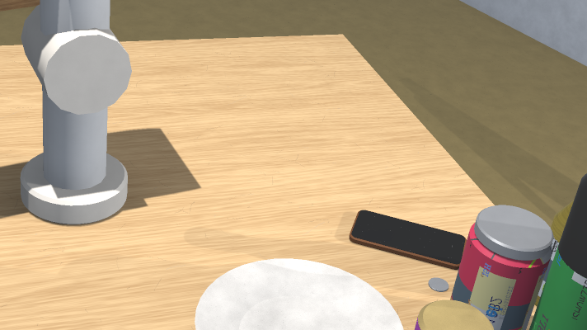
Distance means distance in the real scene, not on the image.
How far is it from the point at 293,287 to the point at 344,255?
10.2 cm

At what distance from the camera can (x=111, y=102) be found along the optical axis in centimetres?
105.8

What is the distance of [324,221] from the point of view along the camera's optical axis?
1.192 metres

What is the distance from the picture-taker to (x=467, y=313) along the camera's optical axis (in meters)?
0.900

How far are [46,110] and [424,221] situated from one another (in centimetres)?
50.2

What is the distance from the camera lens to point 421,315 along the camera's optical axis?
0.891 m

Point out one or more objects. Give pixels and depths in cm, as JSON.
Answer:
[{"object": "coin", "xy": [438, 285], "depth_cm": 110.8}, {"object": "jar", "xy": [504, 271], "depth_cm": 94.4}, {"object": "phone", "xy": [408, 239], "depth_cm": 116.8}]

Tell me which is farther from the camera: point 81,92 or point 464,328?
point 81,92

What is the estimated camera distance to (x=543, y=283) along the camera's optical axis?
1.083 m

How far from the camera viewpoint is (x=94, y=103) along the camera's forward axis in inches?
41.26

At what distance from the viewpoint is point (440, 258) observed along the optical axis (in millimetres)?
1143

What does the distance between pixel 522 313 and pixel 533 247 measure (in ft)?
0.277

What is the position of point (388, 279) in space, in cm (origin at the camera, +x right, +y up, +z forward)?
(11.4, -13.6, 110.8)

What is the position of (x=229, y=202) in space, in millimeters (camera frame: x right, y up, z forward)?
(-83, -49, 1201)

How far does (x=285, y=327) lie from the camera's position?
39.68 inches

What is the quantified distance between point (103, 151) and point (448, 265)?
444 mm
